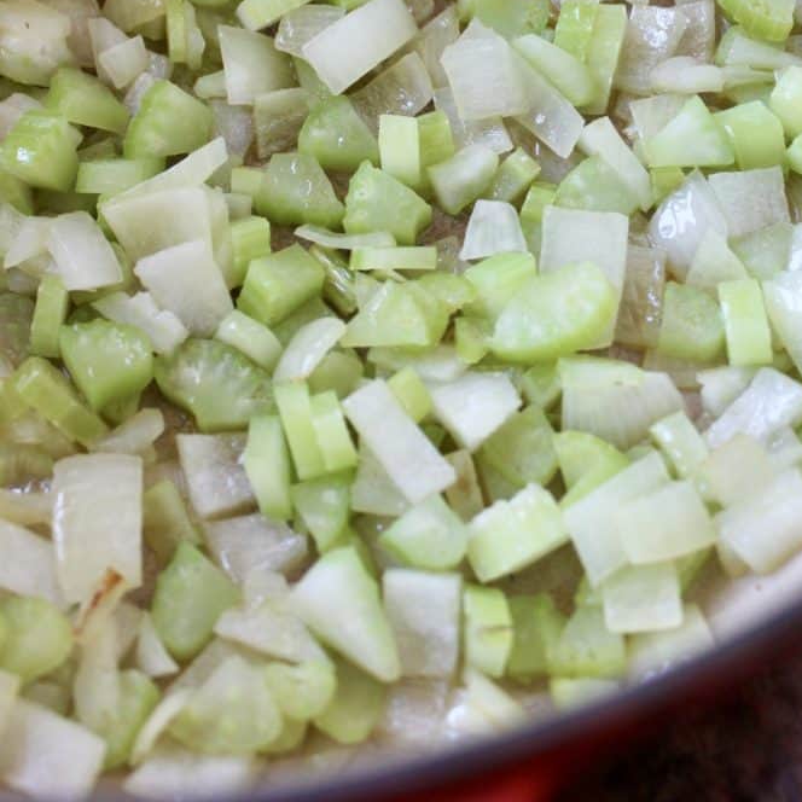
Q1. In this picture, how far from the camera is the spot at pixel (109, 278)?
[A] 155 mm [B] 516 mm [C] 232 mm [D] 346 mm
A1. C

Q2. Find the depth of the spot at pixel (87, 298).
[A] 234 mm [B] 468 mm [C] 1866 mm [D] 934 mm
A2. A

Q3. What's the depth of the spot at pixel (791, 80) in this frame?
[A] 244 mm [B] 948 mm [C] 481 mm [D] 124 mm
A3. A

